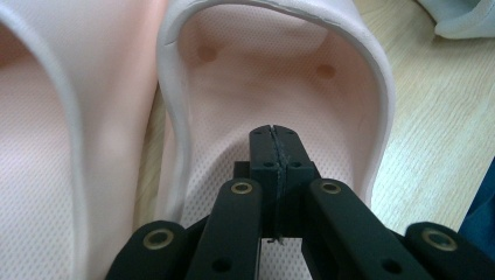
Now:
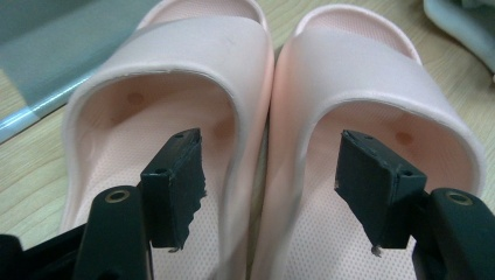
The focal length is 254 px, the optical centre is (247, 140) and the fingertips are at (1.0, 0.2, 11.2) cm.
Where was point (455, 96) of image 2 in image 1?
[394, 51]
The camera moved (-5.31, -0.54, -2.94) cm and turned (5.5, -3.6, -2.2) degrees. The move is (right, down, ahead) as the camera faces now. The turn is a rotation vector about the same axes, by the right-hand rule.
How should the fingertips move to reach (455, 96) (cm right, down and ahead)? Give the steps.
In image 1: (394, 51)
Lens distortion: small
With the camera's turn undone = (394, 51) rotated by (-5.5, 3.6, 2.2) degrees = (415, 81)
Shift in x = 415 − 455 = -40 px
Pixels from centre = 415 − 247 = 168 px
Depth = (focal length × move right − pixels from centre × move ahead) ÷ shift = (254 × (-5.31) − 168 × (-2.94)) ÷ (-40) = (-1348.74 − (-493.92)) ÷ (-40) = -854.82 ÷ (-40) = 21.4 cm
Right of the camera ≈ 17.7 cm
Down from the camera ≈ -3.8 cm
From the fingertips = (right, down, depth) − fingertips = (17.7, -3.8, 21.4) − (1.0, 0.2, 11.2) = (16.7, -4.0, 10.2) cm
Between the fingers? no
